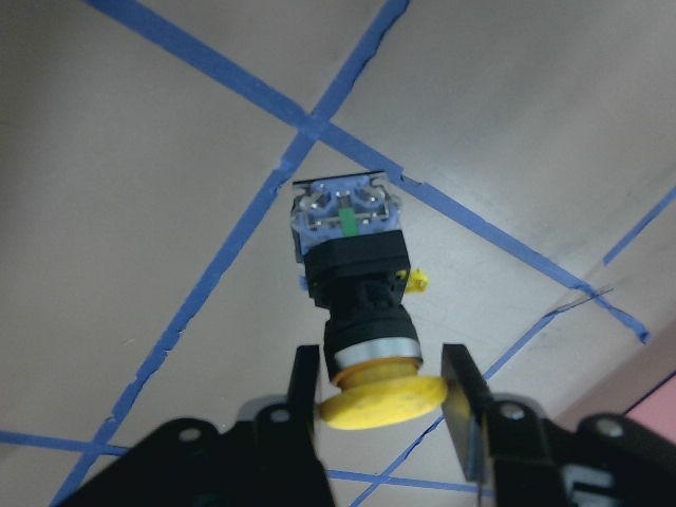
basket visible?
no
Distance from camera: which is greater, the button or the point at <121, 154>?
the point at <121, 154>
